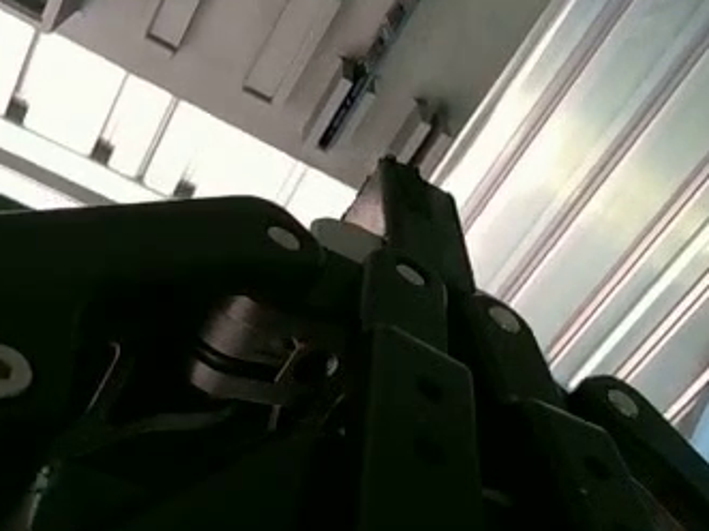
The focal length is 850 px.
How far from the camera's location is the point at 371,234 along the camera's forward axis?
14.6cm

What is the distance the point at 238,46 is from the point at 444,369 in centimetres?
26.8

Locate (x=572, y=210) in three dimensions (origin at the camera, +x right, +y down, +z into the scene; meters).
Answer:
(0.100, -0.025, 0.390)

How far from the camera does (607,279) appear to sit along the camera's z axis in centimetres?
40.9

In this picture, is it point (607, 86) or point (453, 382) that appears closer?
point (453, 382)

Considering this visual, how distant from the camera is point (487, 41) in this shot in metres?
0.345

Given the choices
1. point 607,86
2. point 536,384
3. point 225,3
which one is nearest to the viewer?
point 536,384

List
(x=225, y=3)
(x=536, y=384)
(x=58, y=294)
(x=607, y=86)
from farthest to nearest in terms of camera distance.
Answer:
(x=607, y=86) > (x=225, y=3) > (x=536, y=384) > (x=58, y=294)

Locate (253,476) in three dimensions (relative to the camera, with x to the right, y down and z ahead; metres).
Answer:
(-0.010, 0.021, 0.083)

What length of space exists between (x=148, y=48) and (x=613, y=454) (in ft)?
0.958

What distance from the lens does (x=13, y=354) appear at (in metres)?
0.080

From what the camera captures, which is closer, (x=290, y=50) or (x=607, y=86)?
(x=290, y=50)

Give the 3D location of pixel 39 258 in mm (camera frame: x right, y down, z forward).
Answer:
(-35, -1, 95)

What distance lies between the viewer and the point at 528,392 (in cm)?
11.2

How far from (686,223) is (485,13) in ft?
0.461

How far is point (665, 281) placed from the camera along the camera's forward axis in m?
0.409

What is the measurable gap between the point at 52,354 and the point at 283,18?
0.889 ft

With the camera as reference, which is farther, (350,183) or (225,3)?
(350,183)

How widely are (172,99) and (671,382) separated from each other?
28.6 cm

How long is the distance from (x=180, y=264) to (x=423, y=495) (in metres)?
0.044

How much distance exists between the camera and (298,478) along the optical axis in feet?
0.281

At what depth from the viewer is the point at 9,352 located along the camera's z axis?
80mm

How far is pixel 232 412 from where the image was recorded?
11.4 cm
